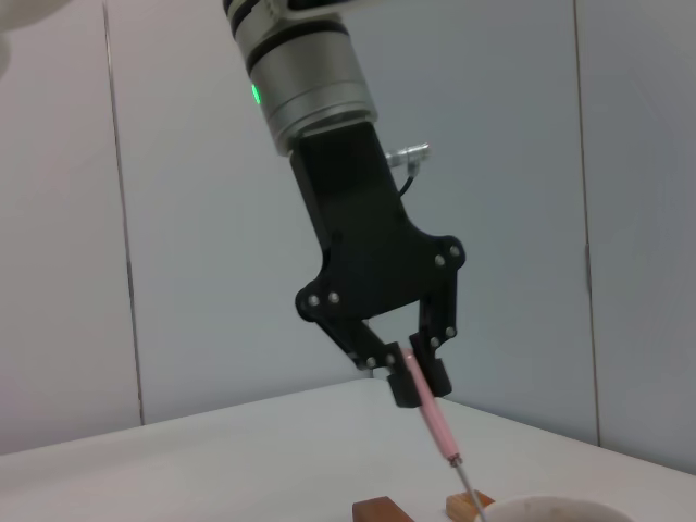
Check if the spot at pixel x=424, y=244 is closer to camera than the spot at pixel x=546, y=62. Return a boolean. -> True
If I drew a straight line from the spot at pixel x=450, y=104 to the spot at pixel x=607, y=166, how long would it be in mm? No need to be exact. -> Approx. 231 millimeters
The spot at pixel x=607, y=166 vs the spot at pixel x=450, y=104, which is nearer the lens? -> The spot at pixel x=607, y=166
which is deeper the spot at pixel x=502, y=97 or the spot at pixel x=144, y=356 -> The spot at pixel x=144, y=356
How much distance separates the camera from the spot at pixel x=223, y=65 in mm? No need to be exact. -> Approx. 891 millimeters
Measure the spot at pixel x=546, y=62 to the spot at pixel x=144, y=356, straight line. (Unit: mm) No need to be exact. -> Approx. 592 millimeters
